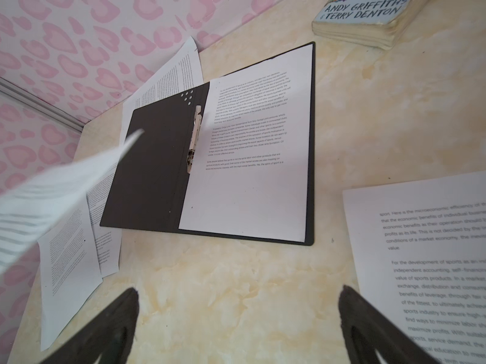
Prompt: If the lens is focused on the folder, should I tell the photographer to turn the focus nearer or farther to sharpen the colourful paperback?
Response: Nearer.

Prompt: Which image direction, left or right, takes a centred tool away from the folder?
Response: Right.

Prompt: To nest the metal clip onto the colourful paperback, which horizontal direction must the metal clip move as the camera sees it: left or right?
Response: Right.

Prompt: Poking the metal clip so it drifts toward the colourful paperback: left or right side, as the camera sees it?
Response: Left.

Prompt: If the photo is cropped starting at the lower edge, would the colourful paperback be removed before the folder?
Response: No.

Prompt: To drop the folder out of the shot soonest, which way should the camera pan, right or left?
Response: Right.

